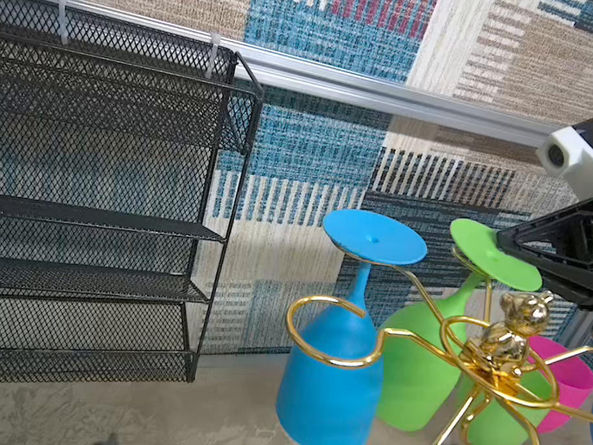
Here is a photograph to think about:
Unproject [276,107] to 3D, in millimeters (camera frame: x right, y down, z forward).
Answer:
(-25, -128, 512)

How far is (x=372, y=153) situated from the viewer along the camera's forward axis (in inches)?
23.11

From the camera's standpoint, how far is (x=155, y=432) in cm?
48.7

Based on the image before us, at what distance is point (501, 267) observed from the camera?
343 millimetres

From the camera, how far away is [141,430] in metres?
0.484

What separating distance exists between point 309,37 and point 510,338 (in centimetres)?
36.0

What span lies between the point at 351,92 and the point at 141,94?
22.1 centimetres

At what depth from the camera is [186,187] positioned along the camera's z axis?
0.519 meters

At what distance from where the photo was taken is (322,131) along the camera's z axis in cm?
54.7

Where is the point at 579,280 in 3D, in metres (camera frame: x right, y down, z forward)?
(0.220, 0.042, 0.352)

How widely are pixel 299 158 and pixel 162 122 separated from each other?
0.603ft

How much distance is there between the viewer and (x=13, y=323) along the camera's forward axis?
0.483m

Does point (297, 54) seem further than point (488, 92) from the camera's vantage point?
No

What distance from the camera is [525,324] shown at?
0.237 meters

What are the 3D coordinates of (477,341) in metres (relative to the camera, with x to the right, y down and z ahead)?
(0.103, 0.063, 0.257)

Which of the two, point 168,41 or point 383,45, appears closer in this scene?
point 168,41

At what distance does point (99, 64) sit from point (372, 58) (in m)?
0.302

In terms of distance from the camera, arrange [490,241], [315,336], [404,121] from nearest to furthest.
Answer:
[315,336] < [490,241] < [404,121]

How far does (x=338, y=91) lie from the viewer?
0.474 metres

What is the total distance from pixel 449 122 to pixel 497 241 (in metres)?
0.209

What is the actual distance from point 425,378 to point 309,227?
279 mm

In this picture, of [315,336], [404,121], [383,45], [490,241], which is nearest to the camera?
[315,336]

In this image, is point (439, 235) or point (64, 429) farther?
point (439, 235)
